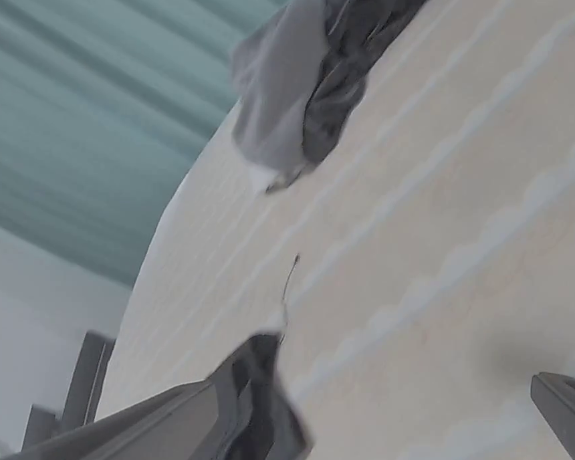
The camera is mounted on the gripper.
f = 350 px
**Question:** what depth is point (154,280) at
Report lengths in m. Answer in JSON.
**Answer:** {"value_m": 1.022}

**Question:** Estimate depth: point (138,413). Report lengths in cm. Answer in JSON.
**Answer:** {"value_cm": 7.4}

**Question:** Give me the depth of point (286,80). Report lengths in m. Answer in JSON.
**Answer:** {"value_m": 0.340}

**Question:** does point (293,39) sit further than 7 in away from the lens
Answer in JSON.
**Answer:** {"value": true}

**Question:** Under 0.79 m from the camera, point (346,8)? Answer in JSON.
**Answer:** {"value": true}

